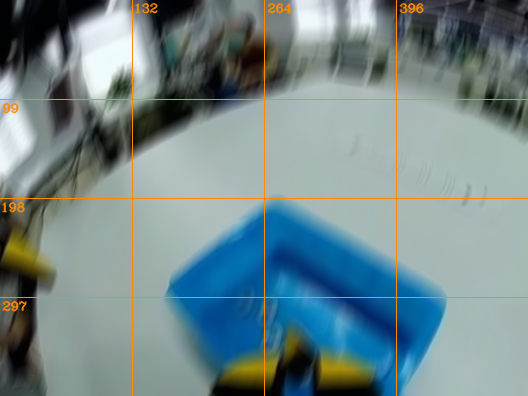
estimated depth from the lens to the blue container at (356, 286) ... 173 mm
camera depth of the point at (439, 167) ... 310 mm
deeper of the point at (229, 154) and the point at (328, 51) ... the point at (328, 51)
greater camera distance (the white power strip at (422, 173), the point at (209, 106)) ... the point at (209, 106)
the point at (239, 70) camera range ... 1895 mm
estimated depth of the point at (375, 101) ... 570 mm
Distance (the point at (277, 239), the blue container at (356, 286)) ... 85 mm
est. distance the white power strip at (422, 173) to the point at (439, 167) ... 42 mm
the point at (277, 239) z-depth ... 226 mm
